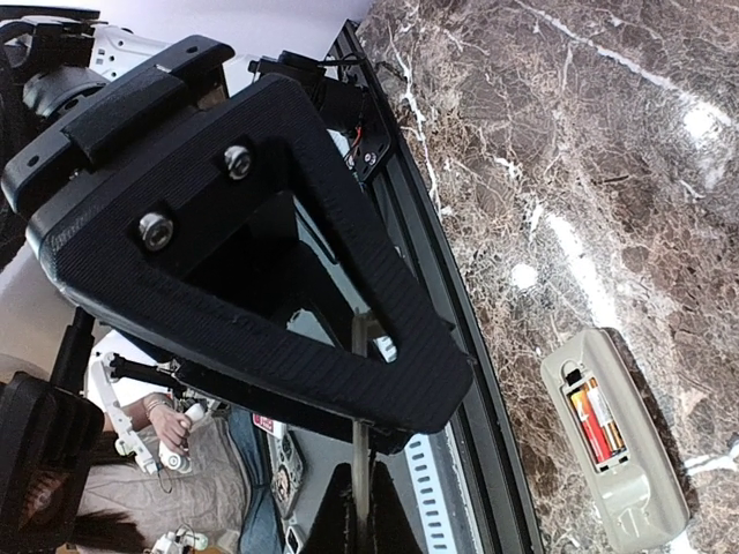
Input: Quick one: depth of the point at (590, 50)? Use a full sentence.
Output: The picture puts the point at (590, 50) at a depth of 0.206 m.
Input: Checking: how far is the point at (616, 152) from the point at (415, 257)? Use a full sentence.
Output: As the crow flies, the point at (616, 152) to the point at (415, 257) is 0.203 m.
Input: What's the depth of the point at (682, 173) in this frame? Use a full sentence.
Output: Along the camera's viewing axis, the point at (682, 173) is 0.160 m out.
